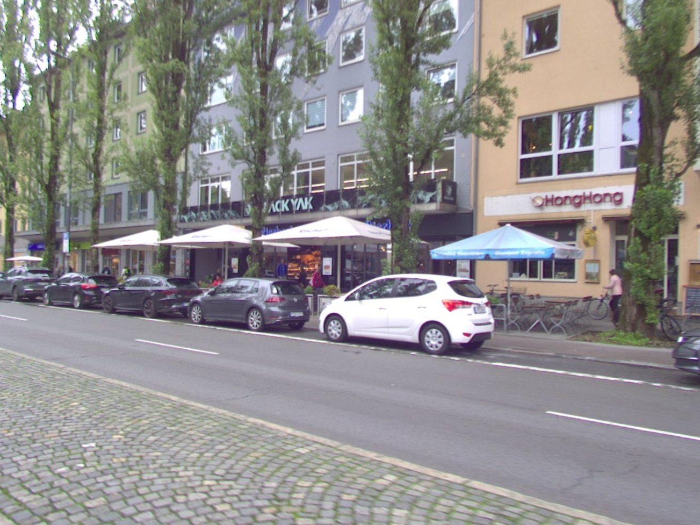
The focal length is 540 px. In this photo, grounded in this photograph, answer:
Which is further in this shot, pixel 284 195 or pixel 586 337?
pixel 284 195

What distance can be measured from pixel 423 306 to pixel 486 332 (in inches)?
53.5

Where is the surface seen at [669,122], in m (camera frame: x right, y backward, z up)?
(7.63, -13.33, 3.26)

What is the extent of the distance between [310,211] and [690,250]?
15.1m

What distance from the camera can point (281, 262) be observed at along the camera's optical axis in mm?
29358

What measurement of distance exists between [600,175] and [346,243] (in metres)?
10.1

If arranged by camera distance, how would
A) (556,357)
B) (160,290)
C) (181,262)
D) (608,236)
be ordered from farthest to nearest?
1. (181,262)
2. (608,236)
3. (160,290)
4. (556,357)

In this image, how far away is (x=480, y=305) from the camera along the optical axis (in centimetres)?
1106

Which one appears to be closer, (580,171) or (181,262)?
(580,171)

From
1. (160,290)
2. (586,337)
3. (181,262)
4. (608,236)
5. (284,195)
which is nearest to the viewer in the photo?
(586,337)

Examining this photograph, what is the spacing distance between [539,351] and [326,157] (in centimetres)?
1792

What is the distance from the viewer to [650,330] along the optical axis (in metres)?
13.2

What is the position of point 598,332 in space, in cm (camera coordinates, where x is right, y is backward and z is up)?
(677, -1516, -185)

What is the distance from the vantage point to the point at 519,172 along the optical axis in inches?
833

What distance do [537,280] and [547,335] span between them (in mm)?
6852

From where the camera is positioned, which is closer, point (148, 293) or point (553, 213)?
point (148, 293)

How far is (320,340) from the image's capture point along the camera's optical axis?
40.8 feet

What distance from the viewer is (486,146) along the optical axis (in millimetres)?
21899

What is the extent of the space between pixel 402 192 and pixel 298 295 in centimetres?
535

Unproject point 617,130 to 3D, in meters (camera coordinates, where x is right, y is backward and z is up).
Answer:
(9.20, -19.10, 4.44)

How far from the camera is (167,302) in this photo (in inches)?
670

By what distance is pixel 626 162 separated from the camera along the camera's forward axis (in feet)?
61.6

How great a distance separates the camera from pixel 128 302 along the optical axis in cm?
1811
